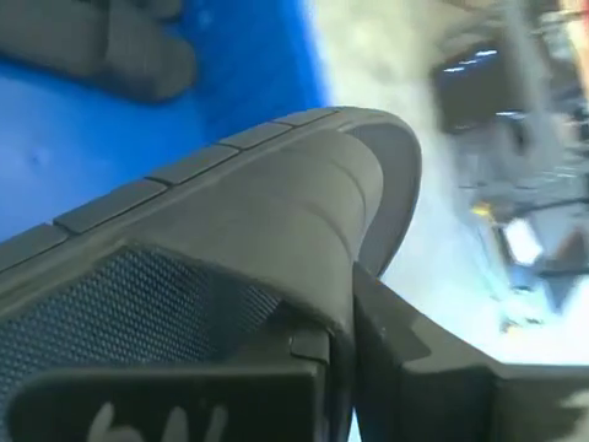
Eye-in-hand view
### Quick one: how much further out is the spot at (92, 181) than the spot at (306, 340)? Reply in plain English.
Along the optical axis, the spot at (92, 181) is offset behind the spot at (306, 340) by 35 cm.

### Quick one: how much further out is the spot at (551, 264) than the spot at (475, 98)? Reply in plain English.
Along the optical axis, the spot at (551, 264) is offset behind the spot at (475, 98) by 60 cm.

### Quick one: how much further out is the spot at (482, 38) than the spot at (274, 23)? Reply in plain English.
Along the optical axis, the spot at (482, 38) is offset behind the spot at (274, 23) by 249 cm.

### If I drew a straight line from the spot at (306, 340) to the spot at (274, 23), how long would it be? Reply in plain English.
distance from the spot at (306, 340) to the spot at (274, 23) is roughly 40 cm

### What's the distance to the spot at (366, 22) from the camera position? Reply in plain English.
Relative to the camera, the spot at (366, 22) sits at a depth of 239 cm.

